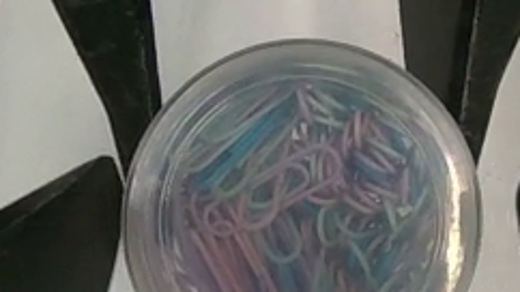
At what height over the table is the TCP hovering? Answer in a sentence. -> The drop is 0.214 metres.
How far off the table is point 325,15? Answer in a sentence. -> Its height is 0.000 metres.
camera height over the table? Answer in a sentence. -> It's 0.359 metres up.
